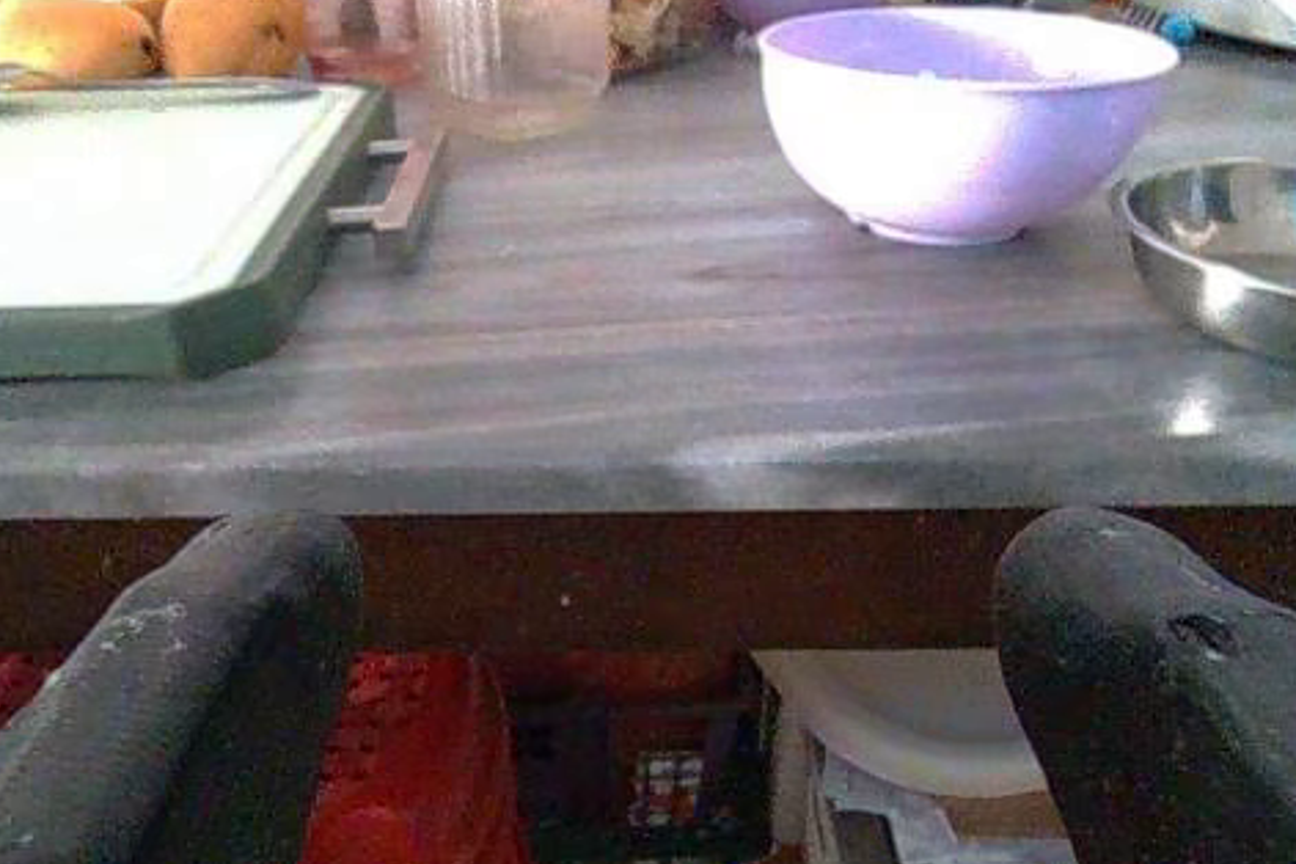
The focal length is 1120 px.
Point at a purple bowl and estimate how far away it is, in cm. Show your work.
Position in the image: (945, 122)
Endpoints: (771, 125), (1146, 125)
Size in the image = 1146 - 771 = 375 px
Physical size ≈ 12.1 cm
Depth = focal length * physical size / size in the image = 1120 * 12.1 / 375 = 36.1 cm
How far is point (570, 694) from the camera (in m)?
0.954
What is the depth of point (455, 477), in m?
0.277
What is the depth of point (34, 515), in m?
0.282
